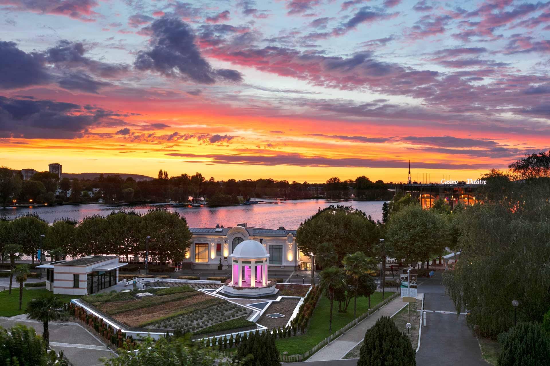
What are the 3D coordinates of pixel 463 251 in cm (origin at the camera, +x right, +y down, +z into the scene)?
(1364, 494, 3419)

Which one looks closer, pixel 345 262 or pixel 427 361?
pixel 427 361

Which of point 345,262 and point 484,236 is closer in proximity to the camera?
point 484,236

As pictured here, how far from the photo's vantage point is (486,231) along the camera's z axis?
1227 inches

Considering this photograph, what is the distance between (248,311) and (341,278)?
337 inches

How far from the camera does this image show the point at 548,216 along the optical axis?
99.3 ft

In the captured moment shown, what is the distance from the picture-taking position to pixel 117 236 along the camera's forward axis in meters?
59.1

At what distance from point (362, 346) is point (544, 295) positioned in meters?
13.7

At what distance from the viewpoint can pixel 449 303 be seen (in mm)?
42969

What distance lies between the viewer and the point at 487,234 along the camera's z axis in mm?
31234

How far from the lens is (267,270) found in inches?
2009

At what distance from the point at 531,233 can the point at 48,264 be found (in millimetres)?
43781

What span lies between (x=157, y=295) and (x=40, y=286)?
49.9 feet

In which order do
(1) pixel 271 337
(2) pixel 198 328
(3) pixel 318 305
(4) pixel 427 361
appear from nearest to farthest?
(1) pixel 271 337 → (4) pixel 427 361 → (2) pixel 198 328 → (3) pixel 318 305

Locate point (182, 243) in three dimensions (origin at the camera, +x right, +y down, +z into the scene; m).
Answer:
(-11.65, 7.70, 59.81)

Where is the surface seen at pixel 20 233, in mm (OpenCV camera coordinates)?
(-32521, 6504, 60500)

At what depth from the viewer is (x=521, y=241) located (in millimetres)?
29625

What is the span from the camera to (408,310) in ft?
124

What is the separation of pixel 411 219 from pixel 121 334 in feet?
126

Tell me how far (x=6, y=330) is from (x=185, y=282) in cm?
4022

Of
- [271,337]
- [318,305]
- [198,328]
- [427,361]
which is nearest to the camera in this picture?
[271,337]

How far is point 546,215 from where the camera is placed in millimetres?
30453
